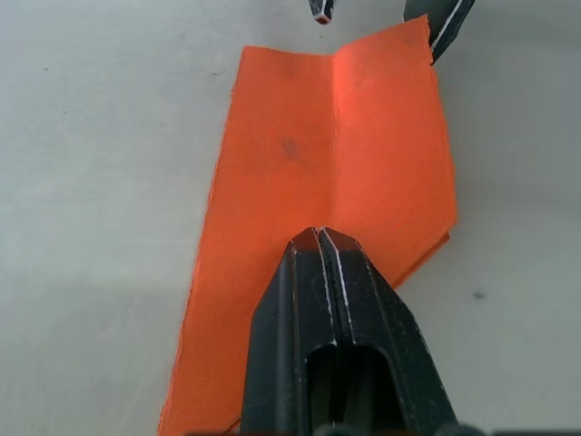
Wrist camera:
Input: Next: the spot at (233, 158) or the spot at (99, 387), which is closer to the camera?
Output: The spot at (99, 387), by the look of it.
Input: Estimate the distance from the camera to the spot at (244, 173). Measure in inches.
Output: 4.4 inches or so.
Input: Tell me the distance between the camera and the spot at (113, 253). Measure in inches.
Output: I'd say 4.1 inches.
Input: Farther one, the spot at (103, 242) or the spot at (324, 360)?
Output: The spot at (103, 242) is farther.
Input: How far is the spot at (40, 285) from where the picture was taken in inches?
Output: Maybe 3.9 inches.
